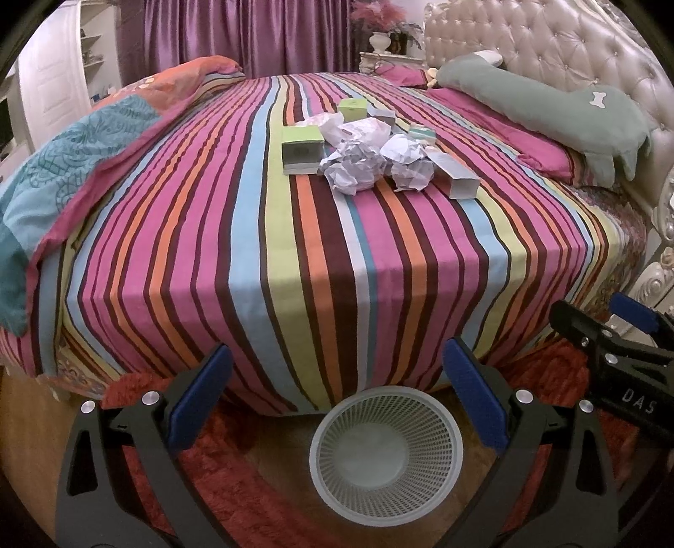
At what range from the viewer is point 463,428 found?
52.6 centimetres

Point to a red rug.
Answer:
[218,455]

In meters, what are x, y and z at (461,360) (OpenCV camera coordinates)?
(0.049, 0.034, 0.090)

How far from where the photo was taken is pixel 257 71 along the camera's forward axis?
6.313 feet

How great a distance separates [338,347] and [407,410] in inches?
10.50

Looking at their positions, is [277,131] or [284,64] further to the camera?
[284,64]

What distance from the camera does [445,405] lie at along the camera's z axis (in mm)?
574

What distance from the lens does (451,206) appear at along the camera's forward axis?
28.8 cm

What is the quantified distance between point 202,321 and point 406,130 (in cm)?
50.1

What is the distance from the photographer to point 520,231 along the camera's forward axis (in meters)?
0.277

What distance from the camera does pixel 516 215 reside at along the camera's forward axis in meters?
0.289

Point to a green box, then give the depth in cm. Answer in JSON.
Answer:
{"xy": [302, 151], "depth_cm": 30.7}

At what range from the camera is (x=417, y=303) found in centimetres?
25.9

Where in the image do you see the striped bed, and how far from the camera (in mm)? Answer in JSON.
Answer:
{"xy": [294, 236], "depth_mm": 256}

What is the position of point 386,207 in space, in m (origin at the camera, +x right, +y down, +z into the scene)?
(0.056, -0.074, 0.280)

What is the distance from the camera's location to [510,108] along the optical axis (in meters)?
0.442

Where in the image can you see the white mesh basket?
(386, 488)

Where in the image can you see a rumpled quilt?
[63, 168]

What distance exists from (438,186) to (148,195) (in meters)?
0.434

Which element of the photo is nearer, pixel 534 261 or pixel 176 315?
pixel 176 315

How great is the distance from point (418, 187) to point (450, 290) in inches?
5.04

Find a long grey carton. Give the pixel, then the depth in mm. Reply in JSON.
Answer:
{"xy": [457, 177], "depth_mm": 277}

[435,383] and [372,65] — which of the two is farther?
[372,65]
